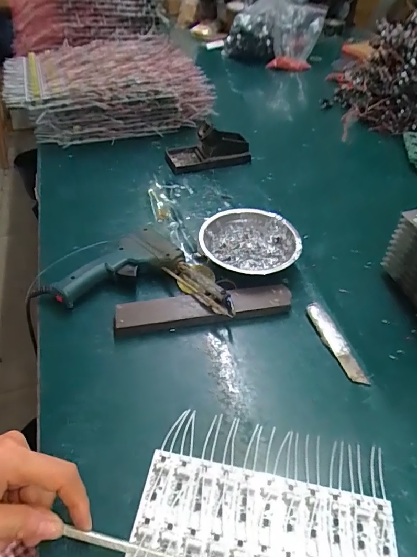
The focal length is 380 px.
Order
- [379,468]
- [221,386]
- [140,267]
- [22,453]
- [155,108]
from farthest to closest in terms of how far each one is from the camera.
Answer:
1. [155,108]
2. [140,267]
3. [221,386]
4. [379,468]
5. [22,453]

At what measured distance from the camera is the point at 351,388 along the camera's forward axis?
0.381 metres

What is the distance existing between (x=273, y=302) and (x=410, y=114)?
581 mm

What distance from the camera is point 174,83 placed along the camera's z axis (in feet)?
2.329

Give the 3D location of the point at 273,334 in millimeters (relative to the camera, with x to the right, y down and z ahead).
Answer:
(73, 63, 432)

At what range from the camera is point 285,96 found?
106.9 cm

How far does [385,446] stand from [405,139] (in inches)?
23.55

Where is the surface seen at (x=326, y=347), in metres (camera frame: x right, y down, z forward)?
(0.127, 0.074, 0.414)

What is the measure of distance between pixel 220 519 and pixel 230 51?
1.057 m

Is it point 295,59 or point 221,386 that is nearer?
point 221,386

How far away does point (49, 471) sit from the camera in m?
0.268

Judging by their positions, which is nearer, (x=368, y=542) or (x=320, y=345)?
(x=368, y=542)

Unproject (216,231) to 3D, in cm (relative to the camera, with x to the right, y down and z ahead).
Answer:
(1.0, -6.3, 50.9)

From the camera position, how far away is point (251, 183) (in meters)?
0.634

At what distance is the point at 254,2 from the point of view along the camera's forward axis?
959 mm

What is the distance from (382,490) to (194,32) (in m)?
1.159

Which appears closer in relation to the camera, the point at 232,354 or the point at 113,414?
the point at 113,414

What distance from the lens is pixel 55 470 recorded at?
27.2cm

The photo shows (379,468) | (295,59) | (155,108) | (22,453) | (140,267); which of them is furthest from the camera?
(295,59)

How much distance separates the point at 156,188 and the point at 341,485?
479mm

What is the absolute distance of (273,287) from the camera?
1.516 ft

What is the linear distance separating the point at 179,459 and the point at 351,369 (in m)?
0.194

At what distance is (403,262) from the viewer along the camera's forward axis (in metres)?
0.464
